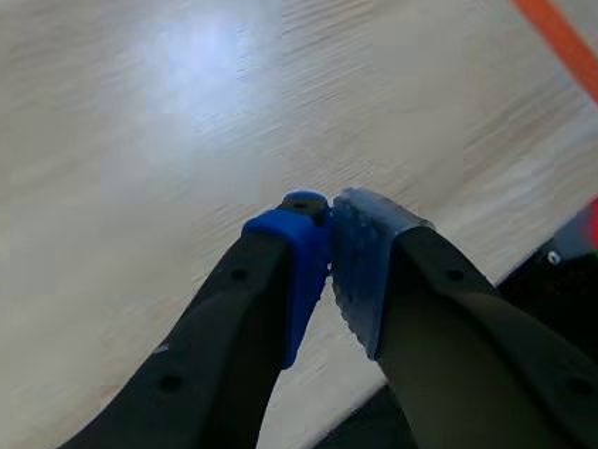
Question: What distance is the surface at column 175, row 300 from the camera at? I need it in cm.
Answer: 19.9 cm

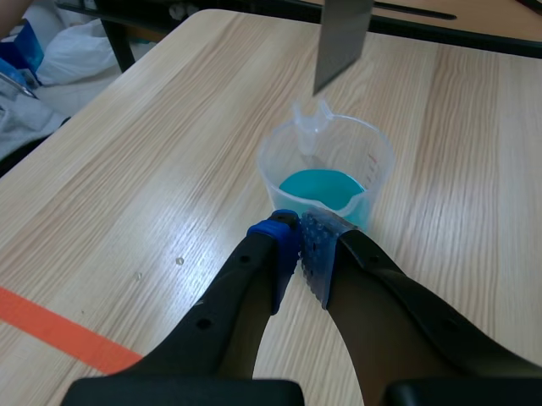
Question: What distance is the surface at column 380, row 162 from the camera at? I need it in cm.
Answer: 24.0 cm

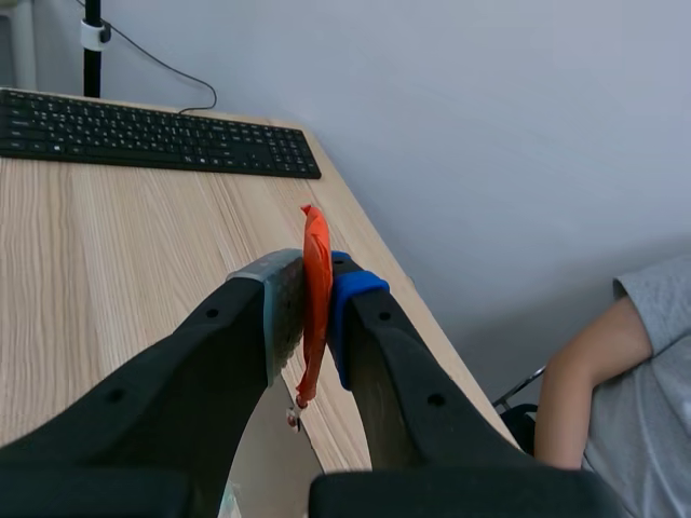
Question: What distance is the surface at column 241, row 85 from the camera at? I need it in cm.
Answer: 77.4 cm

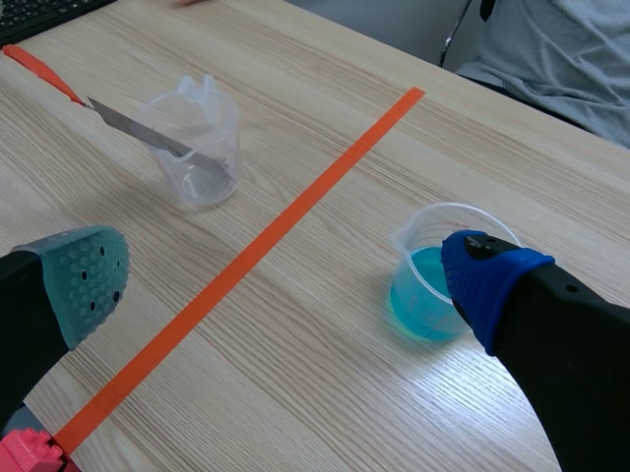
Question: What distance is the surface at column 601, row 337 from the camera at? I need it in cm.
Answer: 6.4 cm

